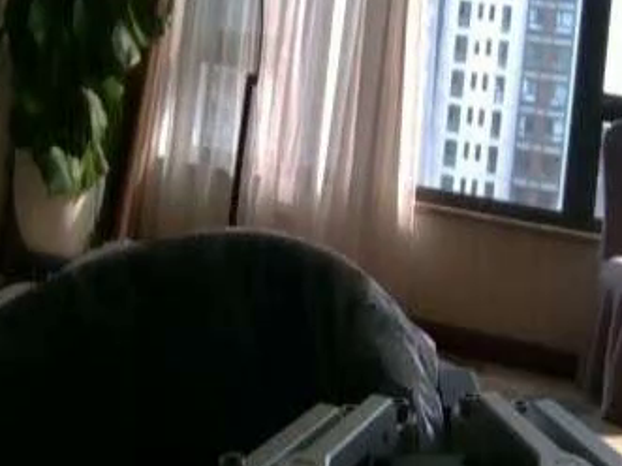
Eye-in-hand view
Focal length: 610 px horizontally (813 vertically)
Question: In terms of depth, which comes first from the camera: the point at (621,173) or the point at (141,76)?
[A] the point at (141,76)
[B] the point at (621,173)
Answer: [B] the point at (621,173)

